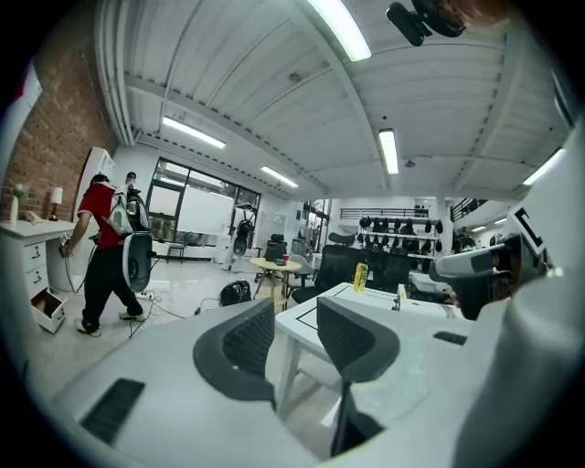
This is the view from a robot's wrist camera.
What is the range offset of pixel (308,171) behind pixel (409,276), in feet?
Roughly 5.1 ft
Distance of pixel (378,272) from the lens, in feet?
Roughly 6.5 ft
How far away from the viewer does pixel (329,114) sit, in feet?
Roughly 5.2 ft
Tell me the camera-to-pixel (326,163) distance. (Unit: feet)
Roughly 9.5 ft
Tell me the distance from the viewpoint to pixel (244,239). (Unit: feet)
Roughly 9.0 ft
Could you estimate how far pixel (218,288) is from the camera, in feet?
Roughly 6.4 ft
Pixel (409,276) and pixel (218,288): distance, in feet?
Roughly 10.2 ft
